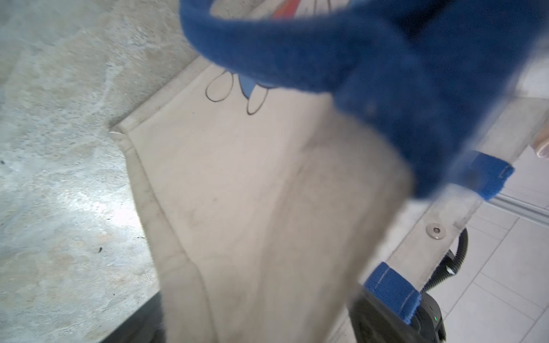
nearer item, point (x=76, y=156) vs point (x=460, y=283) = Point (x=76, y=156).
3D dist point (x=46, y=183) to point (x=111, y=286) = 15 cm.
point (x=149, y=94) depth value = 19 cm.
far object point (x=111, y=286) vs point (x=110, y=95) = Point (x=111, y=286).
